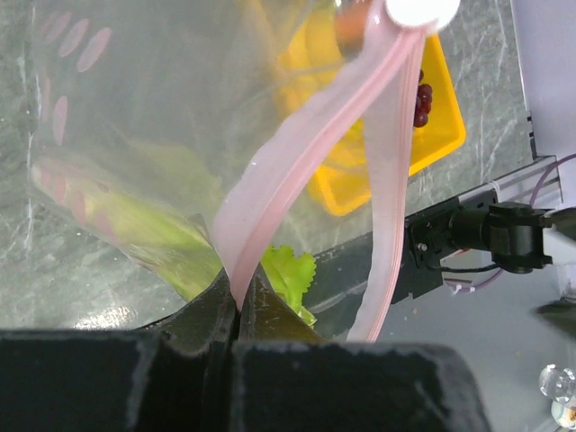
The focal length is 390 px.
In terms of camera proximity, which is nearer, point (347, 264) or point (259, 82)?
point (259, 82)

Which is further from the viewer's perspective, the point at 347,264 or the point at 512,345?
the point at 512,345

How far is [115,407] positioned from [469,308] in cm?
72.1

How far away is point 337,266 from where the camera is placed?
1.752ft

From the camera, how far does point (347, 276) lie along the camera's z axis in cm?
54.2

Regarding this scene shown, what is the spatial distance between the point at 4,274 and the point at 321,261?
0.358 m

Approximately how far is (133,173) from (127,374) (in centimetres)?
40.4

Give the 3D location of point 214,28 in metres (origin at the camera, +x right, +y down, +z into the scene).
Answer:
(-0.082, -0.210, 0.429)

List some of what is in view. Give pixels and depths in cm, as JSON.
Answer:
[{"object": "zip-top bag", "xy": [144, 108], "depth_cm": 40.5}]

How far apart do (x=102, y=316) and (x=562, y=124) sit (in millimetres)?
817

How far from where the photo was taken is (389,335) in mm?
580

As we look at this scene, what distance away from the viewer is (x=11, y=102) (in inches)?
13.65

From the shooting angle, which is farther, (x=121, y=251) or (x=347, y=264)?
(x=347, y=264)

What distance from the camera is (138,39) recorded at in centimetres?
39.5

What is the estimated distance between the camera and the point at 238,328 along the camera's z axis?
0.281 feet

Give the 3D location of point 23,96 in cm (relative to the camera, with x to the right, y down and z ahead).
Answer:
(-25.2, -11.4, 35.2)

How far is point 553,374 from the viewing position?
2.540ft

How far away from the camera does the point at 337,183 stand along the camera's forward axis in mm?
456
